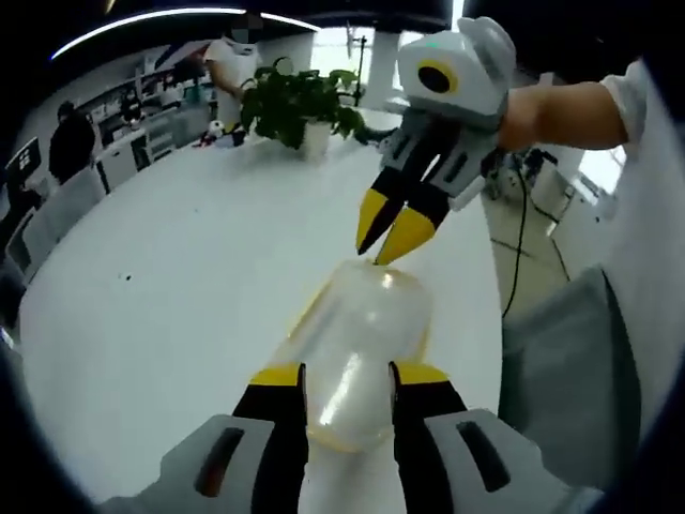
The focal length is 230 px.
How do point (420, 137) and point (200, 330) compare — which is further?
point (200, 330)

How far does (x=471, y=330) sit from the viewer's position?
0.898 feet

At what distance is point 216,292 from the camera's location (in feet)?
0.902

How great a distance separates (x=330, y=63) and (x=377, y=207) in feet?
17.006

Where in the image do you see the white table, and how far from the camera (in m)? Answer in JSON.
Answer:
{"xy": [161, 311], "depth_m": 0.235}

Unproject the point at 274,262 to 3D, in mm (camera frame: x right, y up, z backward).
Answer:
(-109, -8, -325)

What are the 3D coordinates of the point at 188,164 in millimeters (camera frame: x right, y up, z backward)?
(-540, 316, -582)

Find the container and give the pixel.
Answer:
(359,353)

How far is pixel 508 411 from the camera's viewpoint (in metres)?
0.196

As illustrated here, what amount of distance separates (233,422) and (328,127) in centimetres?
63.4

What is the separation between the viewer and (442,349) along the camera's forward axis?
0.826ft

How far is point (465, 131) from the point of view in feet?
0.447

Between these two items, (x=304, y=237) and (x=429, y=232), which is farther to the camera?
(x=304, y=237)

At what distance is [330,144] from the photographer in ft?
2.399

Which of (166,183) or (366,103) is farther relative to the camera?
(366,103)

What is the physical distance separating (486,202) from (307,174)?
2.668 m

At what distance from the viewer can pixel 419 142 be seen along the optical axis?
156mm

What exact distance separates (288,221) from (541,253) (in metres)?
2.700

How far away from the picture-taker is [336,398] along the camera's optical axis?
20.2 centimetres
